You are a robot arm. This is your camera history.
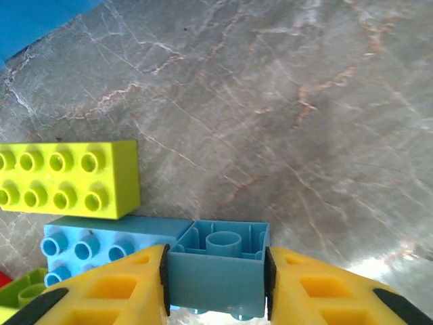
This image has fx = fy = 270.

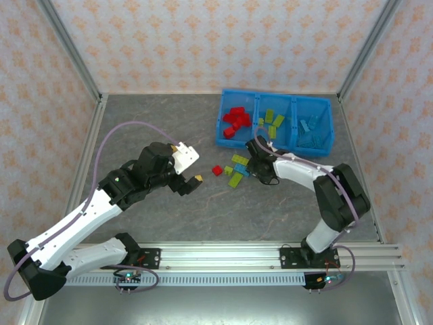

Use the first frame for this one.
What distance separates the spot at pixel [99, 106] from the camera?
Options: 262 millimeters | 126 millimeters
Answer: 126 millimeters
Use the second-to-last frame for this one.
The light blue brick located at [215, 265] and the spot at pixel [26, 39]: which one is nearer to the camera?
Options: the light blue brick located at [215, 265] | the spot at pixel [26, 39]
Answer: the light blue brick located at [215, 265]
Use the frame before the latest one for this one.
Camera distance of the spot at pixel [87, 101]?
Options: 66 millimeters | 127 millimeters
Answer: 127 millimeters
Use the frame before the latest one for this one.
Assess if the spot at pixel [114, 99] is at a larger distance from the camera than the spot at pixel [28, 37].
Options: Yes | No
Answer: Yes
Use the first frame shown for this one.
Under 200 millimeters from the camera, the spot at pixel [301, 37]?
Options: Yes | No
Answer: Yes
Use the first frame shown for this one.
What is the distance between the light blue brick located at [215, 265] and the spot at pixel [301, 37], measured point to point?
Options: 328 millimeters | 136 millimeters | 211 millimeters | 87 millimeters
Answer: 87 millimeters
